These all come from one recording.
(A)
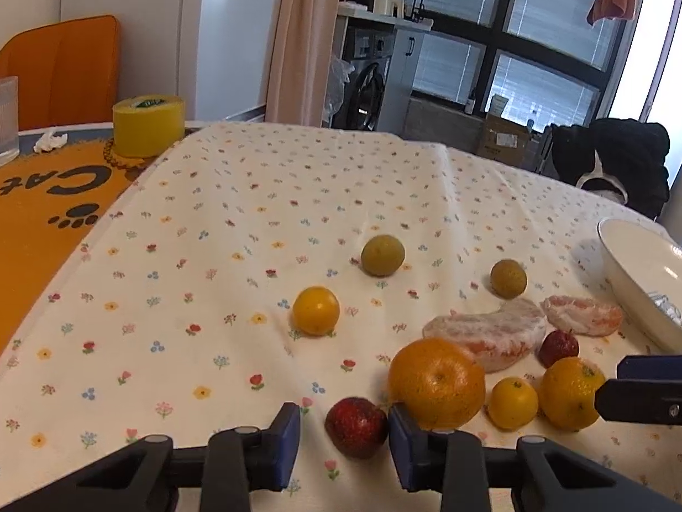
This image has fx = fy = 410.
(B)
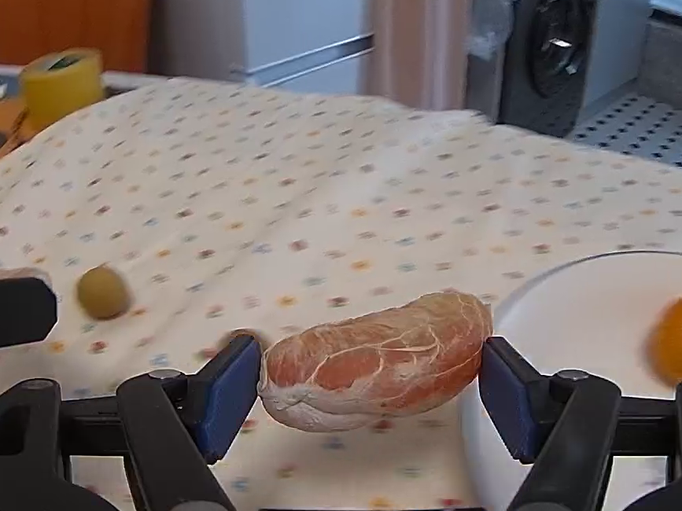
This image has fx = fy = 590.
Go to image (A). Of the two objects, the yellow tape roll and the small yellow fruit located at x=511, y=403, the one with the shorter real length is the small yellow fruit.
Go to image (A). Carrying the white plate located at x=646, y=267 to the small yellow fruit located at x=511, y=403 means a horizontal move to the left in the frame.
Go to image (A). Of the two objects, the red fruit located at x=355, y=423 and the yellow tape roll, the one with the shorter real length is the red fruit.
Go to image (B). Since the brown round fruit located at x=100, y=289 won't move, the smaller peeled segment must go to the left in the image to meet it.
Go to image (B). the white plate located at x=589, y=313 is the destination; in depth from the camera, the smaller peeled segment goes farther
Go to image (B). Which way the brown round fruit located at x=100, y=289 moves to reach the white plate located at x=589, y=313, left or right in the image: right.
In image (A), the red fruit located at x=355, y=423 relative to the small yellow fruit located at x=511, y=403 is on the left.
